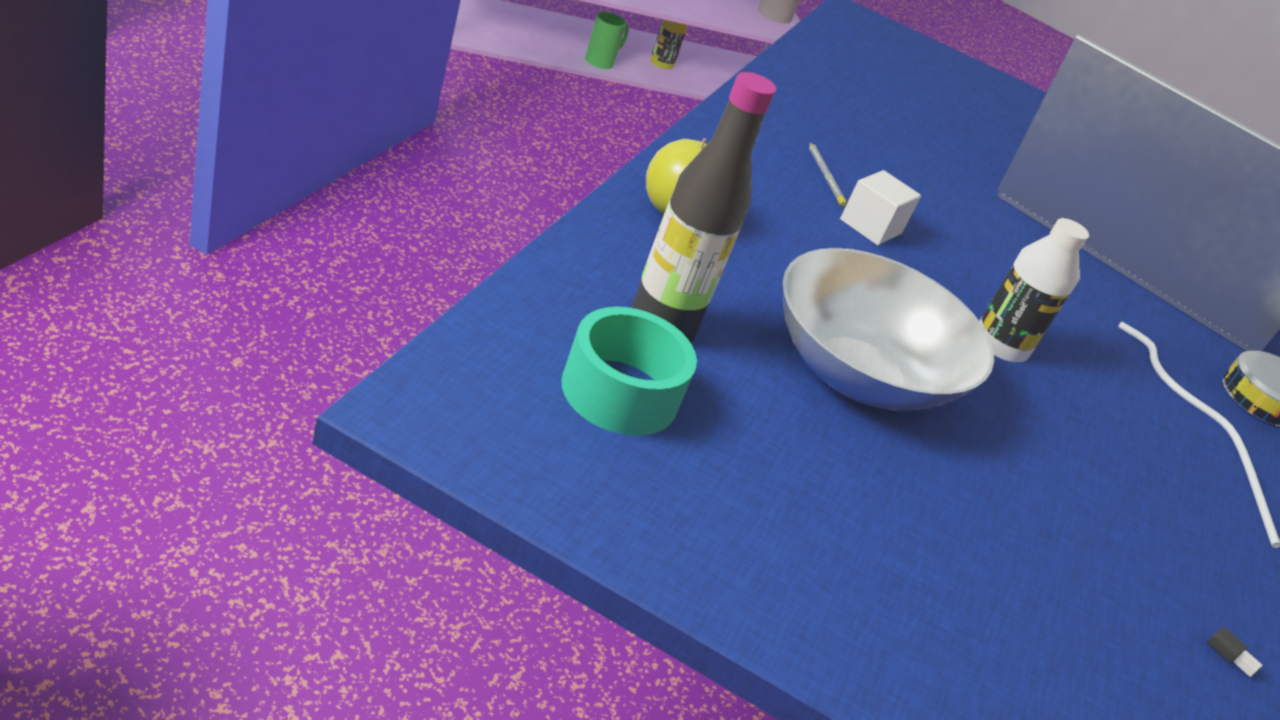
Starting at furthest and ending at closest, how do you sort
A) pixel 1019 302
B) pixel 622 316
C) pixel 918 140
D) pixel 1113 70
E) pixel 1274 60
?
pixel 1274 60, pixel 918 140, pixel 1113 70, pixel 1019 302, pixel 622 316

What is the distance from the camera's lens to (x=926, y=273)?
1.217m

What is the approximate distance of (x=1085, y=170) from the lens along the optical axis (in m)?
1.316

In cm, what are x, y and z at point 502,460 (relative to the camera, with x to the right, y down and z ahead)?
(-9.6, 7.0, 83.8)

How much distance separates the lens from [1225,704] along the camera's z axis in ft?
2.836

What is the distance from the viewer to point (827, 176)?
130.4 cm

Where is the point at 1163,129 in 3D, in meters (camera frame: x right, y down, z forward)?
(0.541, -0.238, 1.240)

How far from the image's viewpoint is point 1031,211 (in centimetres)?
138.2

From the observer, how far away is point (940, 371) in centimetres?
105.0

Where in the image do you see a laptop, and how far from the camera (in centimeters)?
(1158, 191), 127.3 centimeters

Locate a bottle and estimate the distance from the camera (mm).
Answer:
(705,213), 914 mm

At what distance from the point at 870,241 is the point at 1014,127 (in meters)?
0.473

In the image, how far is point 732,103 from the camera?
0.882 metres

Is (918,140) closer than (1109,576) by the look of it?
No

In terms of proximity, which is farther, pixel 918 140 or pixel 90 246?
pixel 90 246

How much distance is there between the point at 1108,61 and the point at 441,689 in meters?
1.021

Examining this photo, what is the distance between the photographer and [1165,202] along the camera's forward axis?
1.273 meters

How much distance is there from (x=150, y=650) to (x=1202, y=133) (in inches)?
49.55

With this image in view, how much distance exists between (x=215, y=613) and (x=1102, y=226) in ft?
3.640
